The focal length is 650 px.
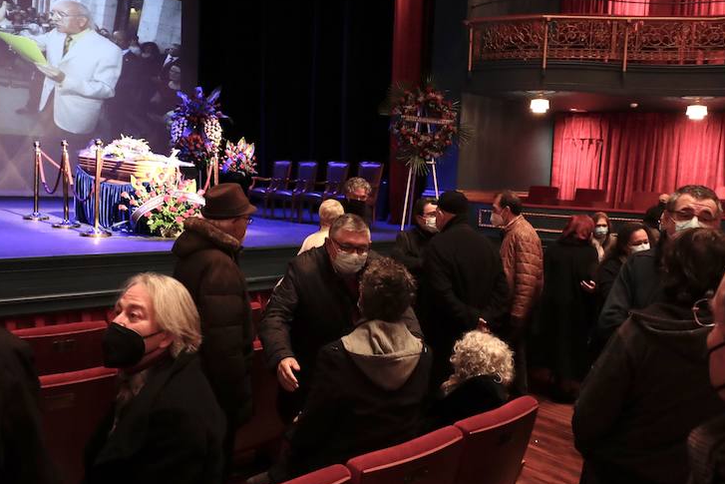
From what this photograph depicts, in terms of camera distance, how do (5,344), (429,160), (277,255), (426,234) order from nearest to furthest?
(5,344), (426,234), (277,255), (429,160)

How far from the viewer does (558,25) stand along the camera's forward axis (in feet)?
32.5

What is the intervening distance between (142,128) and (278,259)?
5947 mm

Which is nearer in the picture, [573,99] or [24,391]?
[24,391]

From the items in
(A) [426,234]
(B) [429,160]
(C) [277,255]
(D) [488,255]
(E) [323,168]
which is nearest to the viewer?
(D) [488,255]

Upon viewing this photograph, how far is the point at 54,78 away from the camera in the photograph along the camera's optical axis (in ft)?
32.3

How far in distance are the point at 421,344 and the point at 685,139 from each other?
11.3 m

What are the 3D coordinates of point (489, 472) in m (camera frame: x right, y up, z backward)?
(0.46, -0.83, -2.37)

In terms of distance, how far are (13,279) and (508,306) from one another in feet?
10.5

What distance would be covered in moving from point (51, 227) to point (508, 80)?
6733 millimetres

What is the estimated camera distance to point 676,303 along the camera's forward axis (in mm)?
1814

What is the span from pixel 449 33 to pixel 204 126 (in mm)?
4543

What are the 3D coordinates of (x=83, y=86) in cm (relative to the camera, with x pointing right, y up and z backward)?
(-431, 241, -1015)

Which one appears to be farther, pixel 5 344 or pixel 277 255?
pixel 277 255

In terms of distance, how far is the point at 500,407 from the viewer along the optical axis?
2421 mm

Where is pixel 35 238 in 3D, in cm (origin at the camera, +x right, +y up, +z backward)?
(-284, 4, -574)

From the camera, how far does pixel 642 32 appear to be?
9.69 m

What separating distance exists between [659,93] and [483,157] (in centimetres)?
284

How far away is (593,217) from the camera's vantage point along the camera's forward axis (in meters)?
8.23

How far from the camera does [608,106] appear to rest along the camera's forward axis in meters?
11.6

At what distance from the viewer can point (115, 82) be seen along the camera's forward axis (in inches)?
414

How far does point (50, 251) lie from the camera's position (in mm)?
4862

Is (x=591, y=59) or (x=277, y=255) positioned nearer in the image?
(x=277, y=255)
